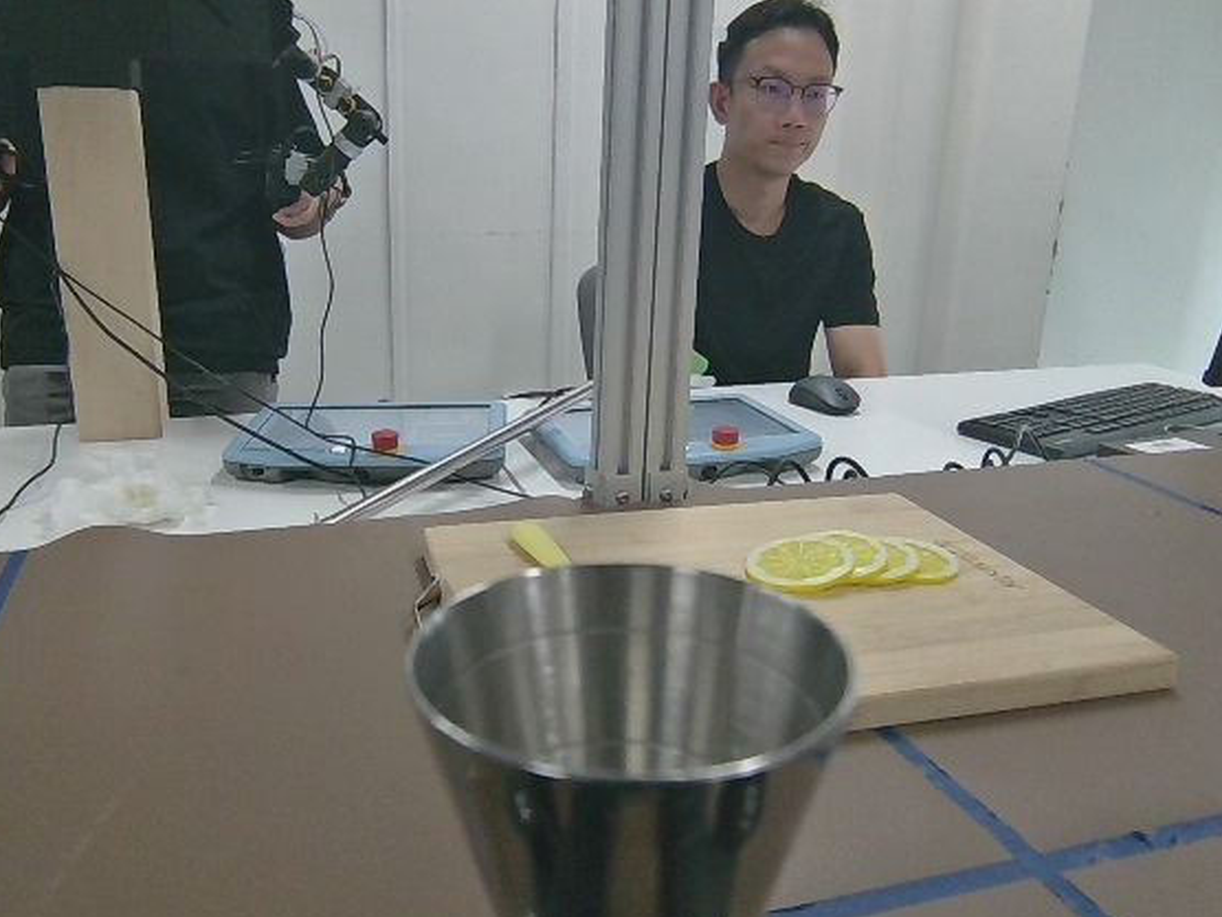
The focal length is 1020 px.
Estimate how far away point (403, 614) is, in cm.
55.3
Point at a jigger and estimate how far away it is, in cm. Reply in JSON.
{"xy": [636, 722], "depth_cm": 12.8}
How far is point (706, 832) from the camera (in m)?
0.093
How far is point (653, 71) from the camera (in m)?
0.625
